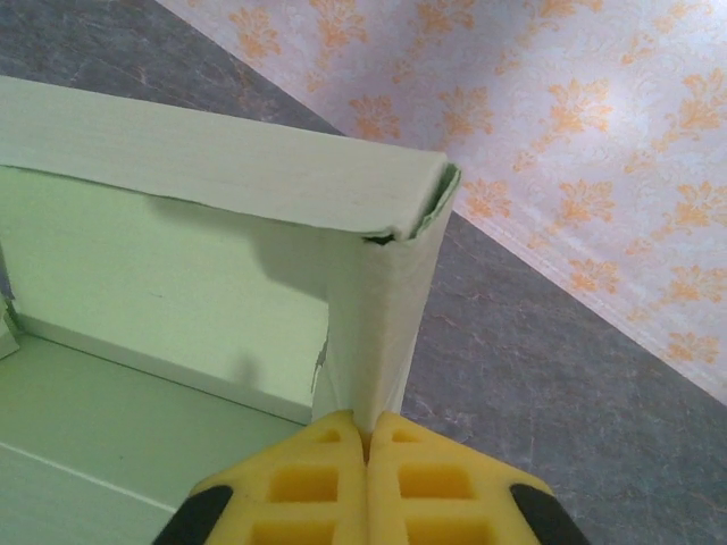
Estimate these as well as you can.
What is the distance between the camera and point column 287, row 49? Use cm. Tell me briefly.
The depth of point column 287, row 49 is 43.4 cm.
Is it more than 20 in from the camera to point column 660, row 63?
Nope.
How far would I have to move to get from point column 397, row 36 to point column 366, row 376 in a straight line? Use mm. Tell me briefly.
The real-world distance between point column 397, row 36 and point column 366, row 376 is approximately 382 mm.
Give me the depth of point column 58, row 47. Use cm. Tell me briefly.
The distance between the lens and point column 58, row 47 is 37.1 cm.
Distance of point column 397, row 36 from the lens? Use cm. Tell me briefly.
The estimated depth of point column 397, row 36 from the camera is 38.8 cm.
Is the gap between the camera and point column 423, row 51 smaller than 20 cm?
Nope.
